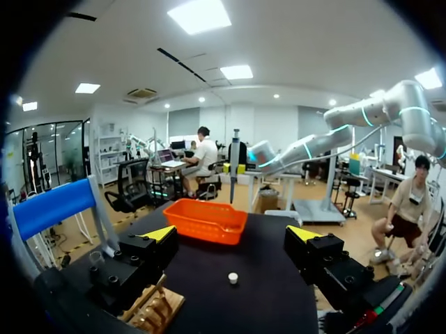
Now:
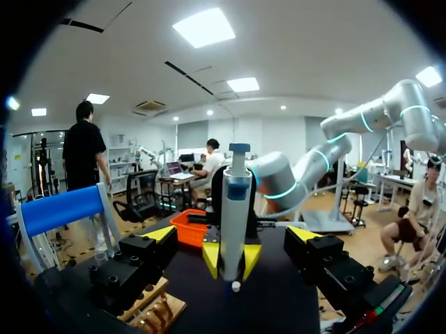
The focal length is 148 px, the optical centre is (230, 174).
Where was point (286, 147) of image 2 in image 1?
[278, 136]
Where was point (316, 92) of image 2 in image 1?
[310, 83]
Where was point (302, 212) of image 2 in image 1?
[293, 201]
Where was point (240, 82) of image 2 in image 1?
[234, 69]
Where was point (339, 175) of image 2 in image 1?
[331, 166]
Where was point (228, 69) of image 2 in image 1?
[222, 56]
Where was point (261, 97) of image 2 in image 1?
[254, 85]
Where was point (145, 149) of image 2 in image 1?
[136, 138]
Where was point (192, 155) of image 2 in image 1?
[183, 142]
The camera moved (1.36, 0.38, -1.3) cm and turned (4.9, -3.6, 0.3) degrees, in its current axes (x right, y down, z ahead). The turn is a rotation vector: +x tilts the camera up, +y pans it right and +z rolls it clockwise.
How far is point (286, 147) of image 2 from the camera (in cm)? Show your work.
Same point in image 1: (278, 136)
Lens distortion: small
Corrected for the turn = (278, 136) rotated by (-4.9, 3.6, -0.3) degrees = (287, 148)
Disparity in x = 287 - 286 = 1 px, too small to triangulate
Depth by eye ≈ 489.1 cm
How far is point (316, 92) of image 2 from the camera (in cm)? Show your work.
Same point in image 1: (310, 83)
Lens distortion: too large to triangulate
Depth by eye ≈ 273.5 cm
